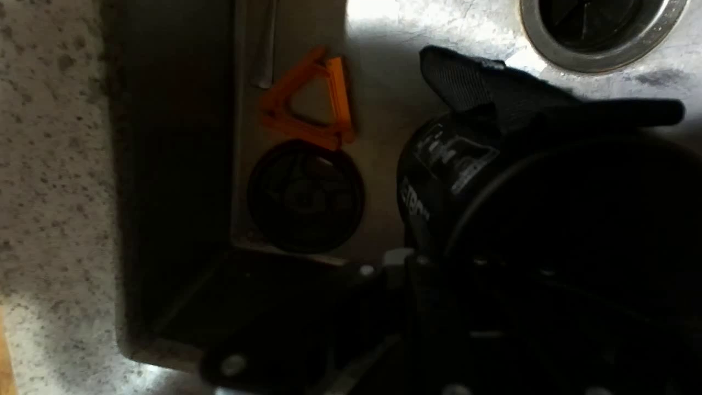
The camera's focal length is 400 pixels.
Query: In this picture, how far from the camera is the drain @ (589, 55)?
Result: That's 30.8 cm.
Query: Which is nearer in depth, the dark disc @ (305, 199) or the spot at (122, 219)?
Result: That's the spot at (122, 219).
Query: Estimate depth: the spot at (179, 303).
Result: The spot at (179, 303) sits about 30.2 cm away.
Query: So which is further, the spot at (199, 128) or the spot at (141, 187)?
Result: Farther: the spot at (199, 128)
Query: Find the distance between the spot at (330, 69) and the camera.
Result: Roughly 31.6 cm.
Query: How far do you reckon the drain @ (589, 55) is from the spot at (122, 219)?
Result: Straight line: 34.3 cm.
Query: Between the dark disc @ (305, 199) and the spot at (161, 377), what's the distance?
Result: Approximately 17.5 cm.
